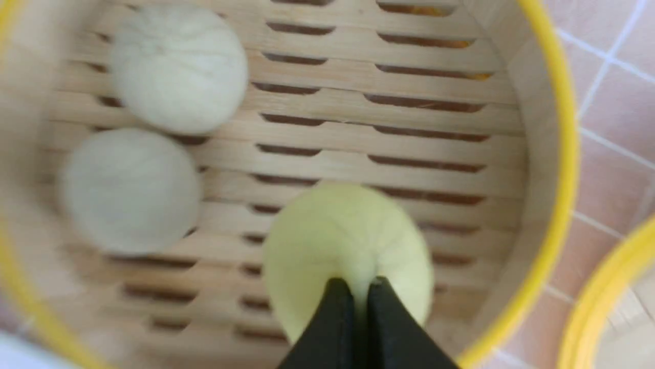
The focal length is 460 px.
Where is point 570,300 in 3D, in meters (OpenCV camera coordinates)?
(0.101, 0.047, 0.203)

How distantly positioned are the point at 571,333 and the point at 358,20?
155mm

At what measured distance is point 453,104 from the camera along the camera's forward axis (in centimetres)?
18.3

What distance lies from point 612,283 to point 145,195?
18.7 cm

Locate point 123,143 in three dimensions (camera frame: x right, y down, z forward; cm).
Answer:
(-8.1, -1.9, 17.6)

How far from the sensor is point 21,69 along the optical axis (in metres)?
0.178

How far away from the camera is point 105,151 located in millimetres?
173

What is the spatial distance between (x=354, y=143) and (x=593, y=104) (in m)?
0.115

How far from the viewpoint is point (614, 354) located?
195 millimetres

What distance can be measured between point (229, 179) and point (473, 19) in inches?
4.61

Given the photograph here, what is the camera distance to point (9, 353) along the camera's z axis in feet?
0.684

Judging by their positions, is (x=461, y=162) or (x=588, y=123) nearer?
(x=461, y=162)

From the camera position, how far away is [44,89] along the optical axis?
0.187m

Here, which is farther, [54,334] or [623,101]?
[623,101]

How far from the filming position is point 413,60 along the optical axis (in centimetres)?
18.5

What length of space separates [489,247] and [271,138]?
0.311 feet

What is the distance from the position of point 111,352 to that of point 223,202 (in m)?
0.078

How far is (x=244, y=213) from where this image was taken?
186 mm

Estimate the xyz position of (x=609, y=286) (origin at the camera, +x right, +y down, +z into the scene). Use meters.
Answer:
(0.110, 0.038, 0.188)

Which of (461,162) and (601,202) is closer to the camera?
(461,162)

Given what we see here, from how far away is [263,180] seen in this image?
186 mm
